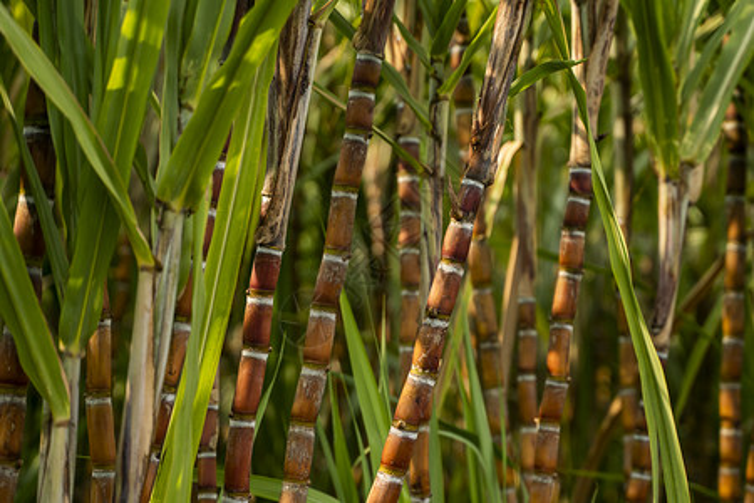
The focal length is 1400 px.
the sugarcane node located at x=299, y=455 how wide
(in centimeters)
3
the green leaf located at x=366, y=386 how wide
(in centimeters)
3
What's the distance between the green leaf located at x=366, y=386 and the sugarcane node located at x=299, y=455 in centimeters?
16
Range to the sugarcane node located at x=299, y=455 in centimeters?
173
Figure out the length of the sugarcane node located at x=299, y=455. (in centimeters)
6
